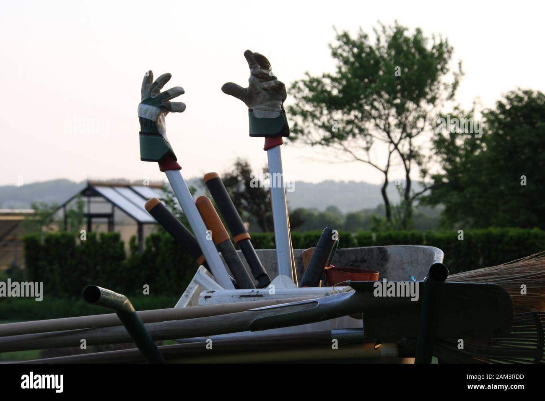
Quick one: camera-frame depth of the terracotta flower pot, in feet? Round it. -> It's roughly 8 ft from the lens.
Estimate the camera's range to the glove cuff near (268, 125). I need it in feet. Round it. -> About 8 ft from the camera.
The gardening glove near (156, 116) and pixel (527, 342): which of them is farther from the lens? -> I think the gardening glove near (156, 116).
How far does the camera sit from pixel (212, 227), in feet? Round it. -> I'd say 8 ft.
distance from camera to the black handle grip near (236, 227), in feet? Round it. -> I'd estimate 8 ft.
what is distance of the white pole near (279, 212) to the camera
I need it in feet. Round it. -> About 8 ft.
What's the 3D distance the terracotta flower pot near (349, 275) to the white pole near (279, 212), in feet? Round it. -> Somewhere around 1 ft.
